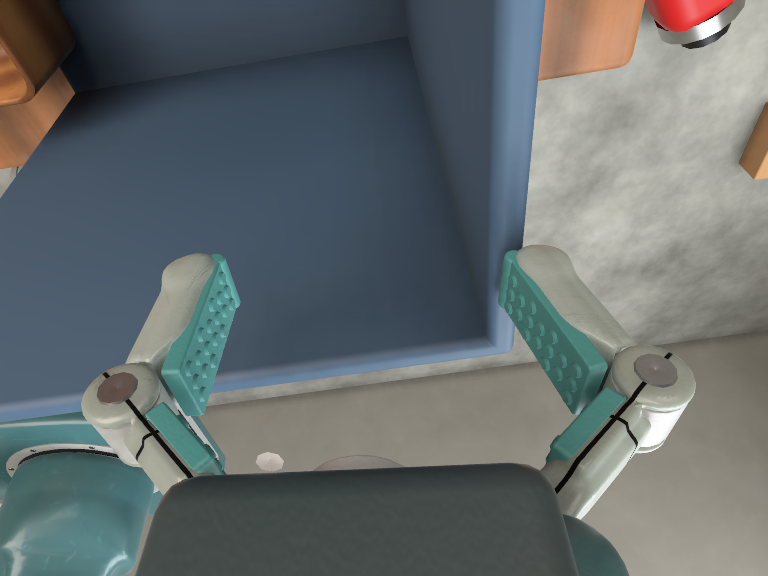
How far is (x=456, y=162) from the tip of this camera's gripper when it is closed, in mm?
47

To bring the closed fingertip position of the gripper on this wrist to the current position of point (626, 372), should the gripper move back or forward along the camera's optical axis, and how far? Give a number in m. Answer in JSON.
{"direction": "back", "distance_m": 0.035}

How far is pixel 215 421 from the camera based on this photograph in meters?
2.032

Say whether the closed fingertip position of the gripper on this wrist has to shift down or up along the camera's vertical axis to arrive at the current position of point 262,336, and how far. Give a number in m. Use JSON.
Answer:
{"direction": "down", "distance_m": 0.019}

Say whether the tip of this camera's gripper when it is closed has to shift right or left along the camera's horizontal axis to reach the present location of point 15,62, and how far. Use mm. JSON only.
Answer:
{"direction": "left", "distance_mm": 157}

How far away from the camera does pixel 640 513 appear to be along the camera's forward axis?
160.1 cm

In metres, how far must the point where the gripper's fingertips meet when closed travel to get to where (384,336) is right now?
0.029

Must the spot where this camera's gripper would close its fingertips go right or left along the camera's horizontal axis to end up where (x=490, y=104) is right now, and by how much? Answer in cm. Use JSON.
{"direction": "right", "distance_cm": 2.0}

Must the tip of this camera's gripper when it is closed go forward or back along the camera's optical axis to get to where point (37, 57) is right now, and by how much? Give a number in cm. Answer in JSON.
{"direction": "forward", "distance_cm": 11.0}

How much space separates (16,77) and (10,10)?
0.038 metres

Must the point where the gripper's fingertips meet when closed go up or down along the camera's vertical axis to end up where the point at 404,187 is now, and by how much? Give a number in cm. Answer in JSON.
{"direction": "up", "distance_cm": 3.3}

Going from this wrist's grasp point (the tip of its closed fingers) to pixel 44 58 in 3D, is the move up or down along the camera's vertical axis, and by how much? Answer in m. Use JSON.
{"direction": "up", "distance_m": 0.102}

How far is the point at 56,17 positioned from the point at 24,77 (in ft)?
0.157

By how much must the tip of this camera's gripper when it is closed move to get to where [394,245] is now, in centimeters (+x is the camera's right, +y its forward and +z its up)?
(0.5, 4.7, 0.9)

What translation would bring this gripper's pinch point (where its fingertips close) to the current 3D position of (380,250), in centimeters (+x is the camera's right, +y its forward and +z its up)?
(0.0, 4.6, 0.8)

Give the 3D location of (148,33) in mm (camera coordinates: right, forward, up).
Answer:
(-124, 266, 134)

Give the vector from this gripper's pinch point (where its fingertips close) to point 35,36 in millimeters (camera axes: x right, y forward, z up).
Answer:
(-158, 110, 110)

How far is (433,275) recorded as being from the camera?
0.511 ft

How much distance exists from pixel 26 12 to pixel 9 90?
1.41 inches

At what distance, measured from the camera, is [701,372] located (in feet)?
6.201
